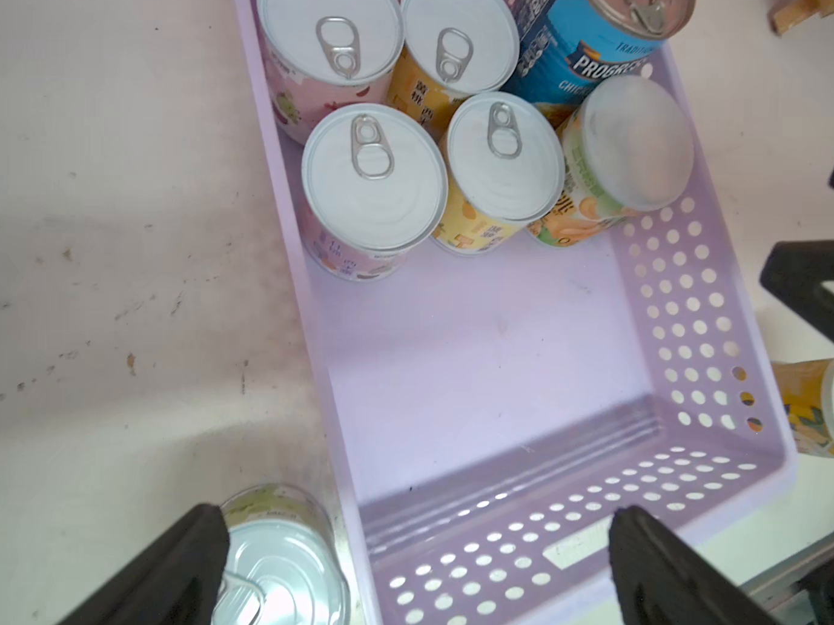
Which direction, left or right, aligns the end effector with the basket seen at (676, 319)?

Right

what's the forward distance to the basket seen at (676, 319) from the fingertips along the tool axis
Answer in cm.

19.1cm

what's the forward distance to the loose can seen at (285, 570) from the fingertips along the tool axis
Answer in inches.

1.6in

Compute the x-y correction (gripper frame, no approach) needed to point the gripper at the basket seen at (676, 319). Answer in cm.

18.6cm to the right; 5.5cm down

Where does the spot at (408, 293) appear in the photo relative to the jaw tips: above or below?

Above

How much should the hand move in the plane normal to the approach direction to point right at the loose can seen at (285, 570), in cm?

5.4cm to the left; 8.1cm down

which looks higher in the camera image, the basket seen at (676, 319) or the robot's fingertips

The basket seen at (676, 319)

